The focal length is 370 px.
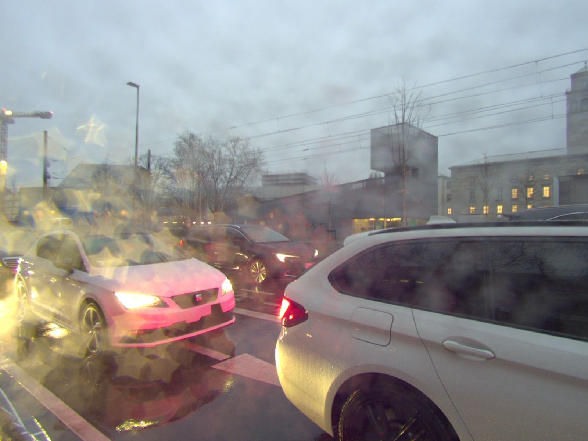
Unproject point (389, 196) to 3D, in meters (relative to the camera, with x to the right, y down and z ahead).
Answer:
(11.37, -2.83, 43.39)

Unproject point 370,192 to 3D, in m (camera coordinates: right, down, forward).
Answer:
(9.54, -3.32, 45.16)

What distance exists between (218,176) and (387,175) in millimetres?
36135

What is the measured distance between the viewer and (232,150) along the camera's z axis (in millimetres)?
79267

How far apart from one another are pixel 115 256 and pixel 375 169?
4090cm

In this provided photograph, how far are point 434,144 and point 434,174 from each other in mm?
3942

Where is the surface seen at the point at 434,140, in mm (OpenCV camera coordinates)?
(18504, -10261, 48086)

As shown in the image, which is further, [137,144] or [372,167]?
[372,167]

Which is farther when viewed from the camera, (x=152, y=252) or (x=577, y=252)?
(x=152, y=252)

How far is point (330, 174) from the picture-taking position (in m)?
26.2

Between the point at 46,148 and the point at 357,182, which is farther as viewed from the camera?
the point at 357,182

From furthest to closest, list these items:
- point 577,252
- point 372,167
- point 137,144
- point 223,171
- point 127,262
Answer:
point 223,171
point 372,167
point 137,144
point 127,262
point 577,252

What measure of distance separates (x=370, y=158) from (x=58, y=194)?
32872 millimetres

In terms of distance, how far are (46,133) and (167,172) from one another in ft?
102

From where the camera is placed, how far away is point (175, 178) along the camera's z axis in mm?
65808

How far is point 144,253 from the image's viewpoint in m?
6.15

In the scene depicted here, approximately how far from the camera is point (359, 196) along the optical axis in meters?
46.4

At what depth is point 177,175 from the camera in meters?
66.8

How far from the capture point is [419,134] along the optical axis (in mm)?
11169

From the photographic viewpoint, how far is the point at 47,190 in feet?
99.1

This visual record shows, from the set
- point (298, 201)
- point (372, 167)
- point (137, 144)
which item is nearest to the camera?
point (137, 144)

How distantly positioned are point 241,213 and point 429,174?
30932 millimetres

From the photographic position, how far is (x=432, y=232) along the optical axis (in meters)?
2.00
